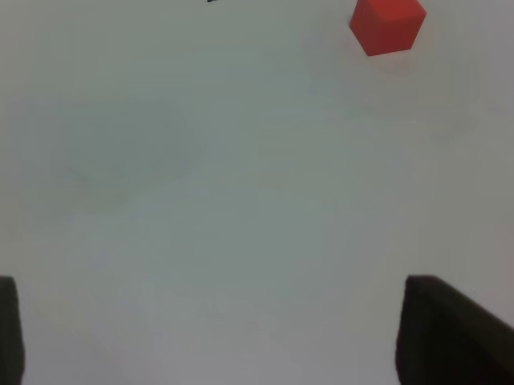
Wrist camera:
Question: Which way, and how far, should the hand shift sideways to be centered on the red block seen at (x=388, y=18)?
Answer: For the red block seen at (x=388, y=18): 14.5 cm to the right.

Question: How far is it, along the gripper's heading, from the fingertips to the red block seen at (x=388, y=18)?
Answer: Around 37.0 cm to go.

